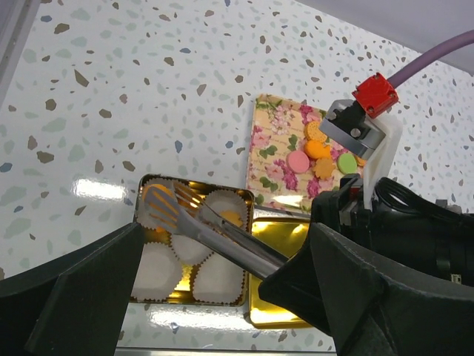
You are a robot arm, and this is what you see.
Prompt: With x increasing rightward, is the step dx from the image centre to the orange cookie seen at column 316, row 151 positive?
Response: yes

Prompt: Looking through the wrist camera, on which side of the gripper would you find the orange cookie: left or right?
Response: right

